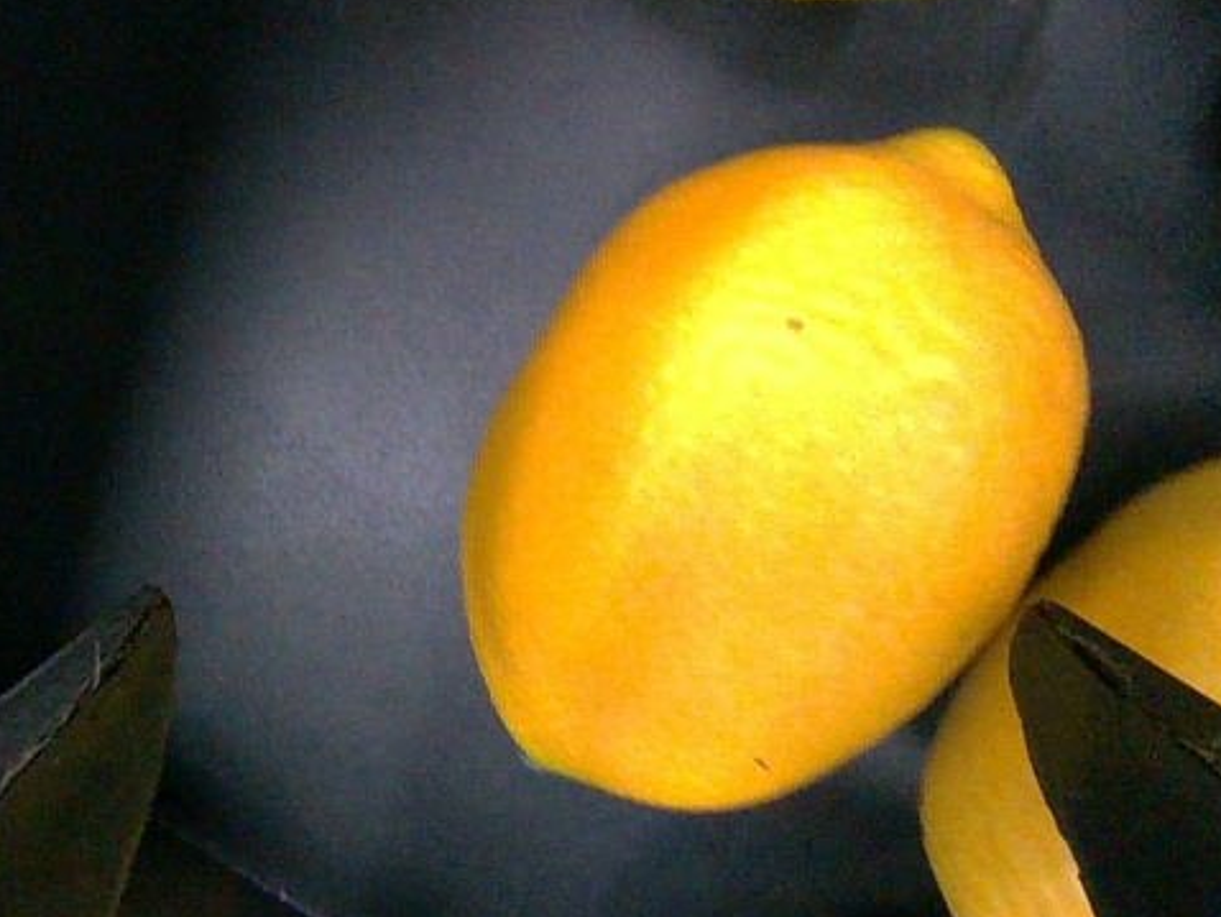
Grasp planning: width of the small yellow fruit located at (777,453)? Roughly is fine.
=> Roughly 7cm
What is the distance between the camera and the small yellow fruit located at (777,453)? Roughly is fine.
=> Roughly 10cm
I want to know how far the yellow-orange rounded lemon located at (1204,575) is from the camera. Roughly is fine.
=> Roughly 11cm
